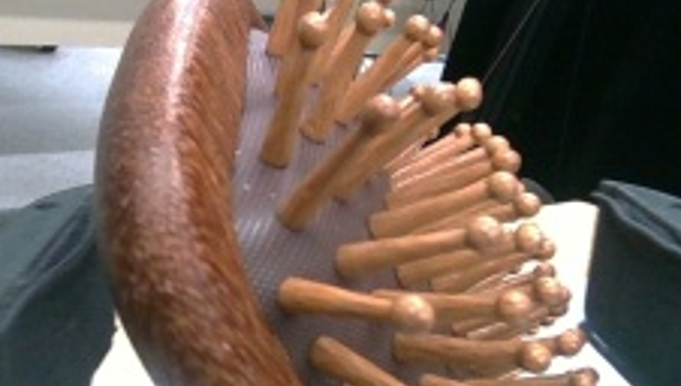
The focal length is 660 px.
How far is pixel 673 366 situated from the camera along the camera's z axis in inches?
3.40

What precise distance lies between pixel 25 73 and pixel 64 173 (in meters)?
0.506

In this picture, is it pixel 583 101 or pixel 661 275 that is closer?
pixel 661 275

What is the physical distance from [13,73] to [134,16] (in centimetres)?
66.7

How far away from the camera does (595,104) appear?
4.800 ft

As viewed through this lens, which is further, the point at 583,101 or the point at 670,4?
the point at 583,101

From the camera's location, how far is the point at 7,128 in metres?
1.494

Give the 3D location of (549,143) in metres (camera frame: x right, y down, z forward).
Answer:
(0.463, -0.112, 1.506)

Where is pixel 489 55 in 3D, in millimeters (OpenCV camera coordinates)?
(312, -291, 1416)

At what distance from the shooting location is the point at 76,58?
6.207 feet

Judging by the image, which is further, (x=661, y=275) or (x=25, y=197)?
(x=25, y=197)

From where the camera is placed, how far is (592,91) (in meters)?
1.437

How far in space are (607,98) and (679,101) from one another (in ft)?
0.497

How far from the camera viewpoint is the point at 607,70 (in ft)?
4.656

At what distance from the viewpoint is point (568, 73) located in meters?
1.397

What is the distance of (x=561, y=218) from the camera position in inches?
21.59

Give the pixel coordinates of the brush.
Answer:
(185, 242)

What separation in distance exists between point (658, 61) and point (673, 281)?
1.441m
